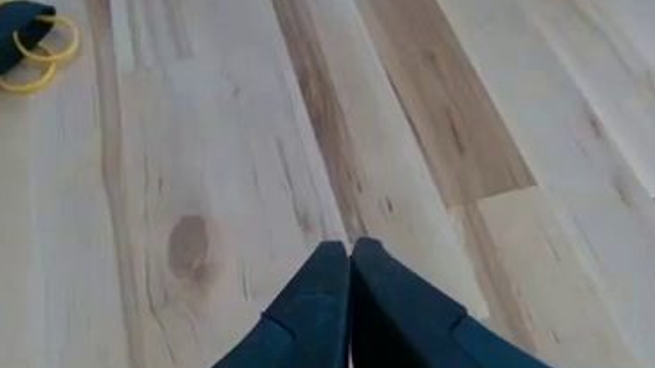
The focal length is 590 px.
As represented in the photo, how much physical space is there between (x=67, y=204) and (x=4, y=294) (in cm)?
4.5

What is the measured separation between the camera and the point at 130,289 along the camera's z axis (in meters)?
0.232

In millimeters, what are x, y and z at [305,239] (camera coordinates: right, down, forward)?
(-9, 23, 246)

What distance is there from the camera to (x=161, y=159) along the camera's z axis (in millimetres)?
265

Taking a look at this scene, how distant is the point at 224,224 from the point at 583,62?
19.7 centimetres

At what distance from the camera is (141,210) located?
0.251m

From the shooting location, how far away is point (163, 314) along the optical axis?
0.227 meters

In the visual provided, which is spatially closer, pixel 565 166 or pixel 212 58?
pixel 565 166

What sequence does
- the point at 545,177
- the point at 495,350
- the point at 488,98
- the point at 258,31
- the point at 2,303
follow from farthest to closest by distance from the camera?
1. the point at 258,31
2. the point at 488,98
3. the point at 545,177
4. the point at 2,303
5. the point at 495,350

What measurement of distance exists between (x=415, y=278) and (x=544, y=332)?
6.33 inches

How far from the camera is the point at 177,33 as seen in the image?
308 mm

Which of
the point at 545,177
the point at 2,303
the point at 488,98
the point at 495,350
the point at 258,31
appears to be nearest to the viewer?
the point at 495,350

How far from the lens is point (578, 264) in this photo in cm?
24.1

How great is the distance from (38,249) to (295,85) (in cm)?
13.9

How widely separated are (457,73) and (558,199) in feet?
0.263

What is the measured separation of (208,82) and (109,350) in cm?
13.6

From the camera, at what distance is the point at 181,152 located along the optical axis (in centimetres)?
26.7

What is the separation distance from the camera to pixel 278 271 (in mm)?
238

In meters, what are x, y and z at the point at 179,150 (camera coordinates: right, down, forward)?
(-0.069, -0.016, 0.267)

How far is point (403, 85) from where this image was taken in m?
0.289

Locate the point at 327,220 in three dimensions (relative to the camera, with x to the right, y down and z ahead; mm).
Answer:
(0, 15, 250)

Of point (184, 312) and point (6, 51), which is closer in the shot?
point (184, 312)
